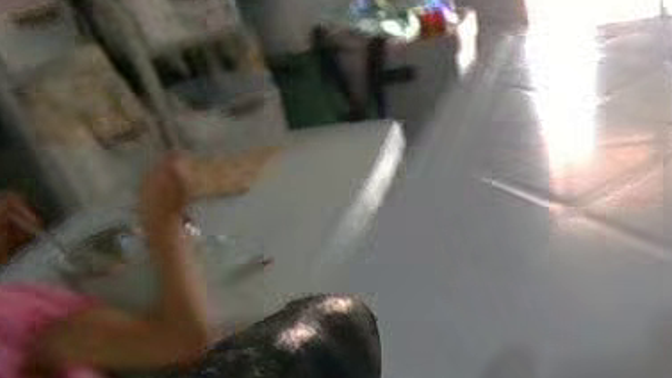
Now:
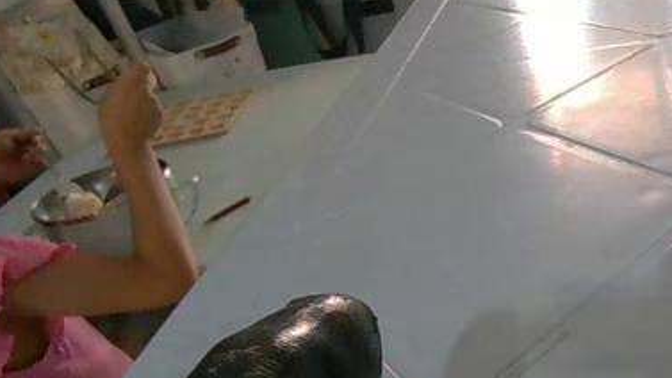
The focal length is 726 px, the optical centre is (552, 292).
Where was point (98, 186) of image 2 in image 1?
[123, 242]
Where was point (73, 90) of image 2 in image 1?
[101, 143]
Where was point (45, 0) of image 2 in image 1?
[80, 57]
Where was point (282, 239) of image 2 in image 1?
hidden
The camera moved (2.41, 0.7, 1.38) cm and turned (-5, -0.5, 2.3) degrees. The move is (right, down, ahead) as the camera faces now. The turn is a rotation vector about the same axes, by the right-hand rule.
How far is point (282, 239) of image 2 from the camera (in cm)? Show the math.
Same point in image 1: hidden, so can't triangulate
Depth by eye ~ 25.3 cm
